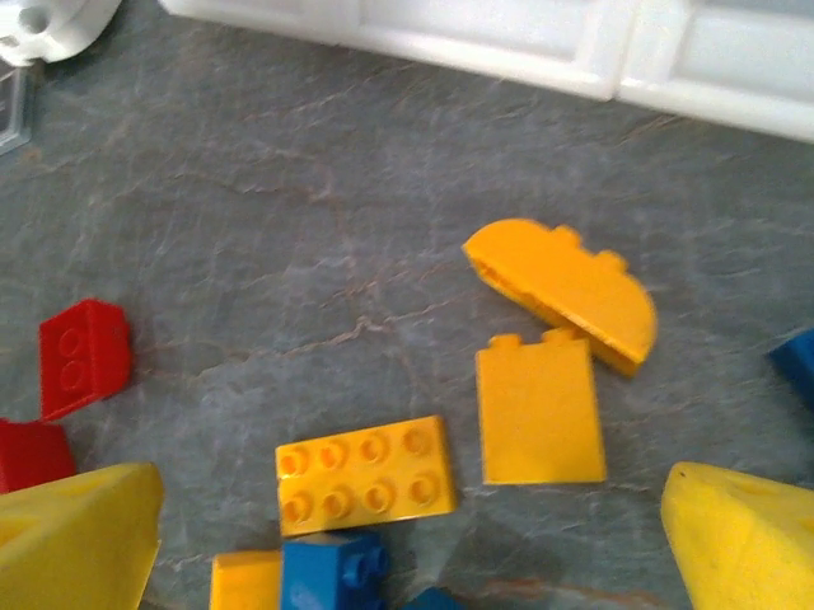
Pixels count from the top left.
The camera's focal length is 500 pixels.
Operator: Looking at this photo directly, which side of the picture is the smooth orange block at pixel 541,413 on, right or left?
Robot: right
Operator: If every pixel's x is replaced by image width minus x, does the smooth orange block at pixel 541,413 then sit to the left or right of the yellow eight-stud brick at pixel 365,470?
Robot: left
